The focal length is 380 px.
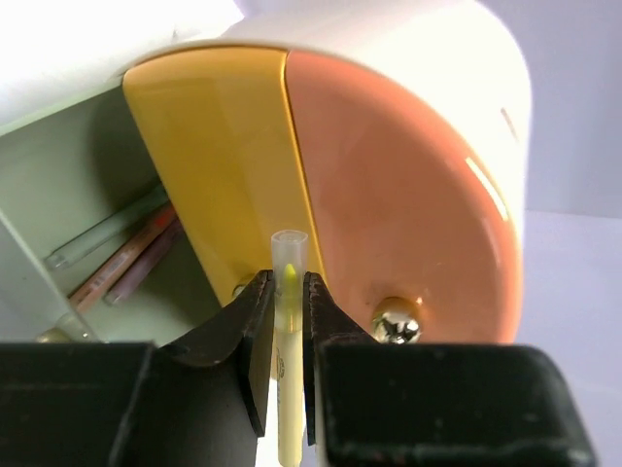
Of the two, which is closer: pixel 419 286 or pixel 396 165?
pixel 396 165

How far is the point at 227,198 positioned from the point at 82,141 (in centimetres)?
8.9

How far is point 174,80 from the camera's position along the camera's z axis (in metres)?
0.14

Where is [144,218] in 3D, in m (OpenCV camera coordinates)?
(-0.110, -0.013, 0.263)

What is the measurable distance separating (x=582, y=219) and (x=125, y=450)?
68.7 centimetres

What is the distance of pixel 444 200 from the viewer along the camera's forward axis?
127 mm

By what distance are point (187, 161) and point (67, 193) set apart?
0.303 feet

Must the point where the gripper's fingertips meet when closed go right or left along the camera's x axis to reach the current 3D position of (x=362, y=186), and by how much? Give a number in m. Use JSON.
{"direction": "right", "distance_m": 0.026}

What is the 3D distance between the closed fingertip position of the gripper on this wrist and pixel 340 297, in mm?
37

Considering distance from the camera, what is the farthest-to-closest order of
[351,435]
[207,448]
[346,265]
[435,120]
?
[346,265]
[435,120]
[207,448]
[351,435]

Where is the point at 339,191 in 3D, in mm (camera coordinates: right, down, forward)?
(13, -17, 142)

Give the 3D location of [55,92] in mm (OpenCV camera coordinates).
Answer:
(-149, -87, 227)

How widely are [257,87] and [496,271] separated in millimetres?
105

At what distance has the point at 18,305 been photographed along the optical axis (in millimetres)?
226

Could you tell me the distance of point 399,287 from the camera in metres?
0.16

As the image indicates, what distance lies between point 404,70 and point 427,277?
7.6 cm

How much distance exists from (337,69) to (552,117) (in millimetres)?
366

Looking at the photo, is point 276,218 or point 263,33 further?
point 276,218

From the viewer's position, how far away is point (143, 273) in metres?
0.26

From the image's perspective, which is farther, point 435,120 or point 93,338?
point 93,338

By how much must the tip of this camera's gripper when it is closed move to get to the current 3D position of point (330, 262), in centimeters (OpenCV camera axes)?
(1.7, -0.6, 1.6)

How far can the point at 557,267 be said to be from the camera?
1.847 feet

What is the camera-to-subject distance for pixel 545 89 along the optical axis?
0.35 metres

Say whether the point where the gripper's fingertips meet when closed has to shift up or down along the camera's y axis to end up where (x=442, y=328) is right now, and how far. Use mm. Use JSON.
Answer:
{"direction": "down", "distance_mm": 22}

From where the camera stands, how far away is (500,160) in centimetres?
13.2

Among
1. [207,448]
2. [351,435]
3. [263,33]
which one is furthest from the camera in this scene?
[263,33]

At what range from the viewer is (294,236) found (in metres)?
0.14
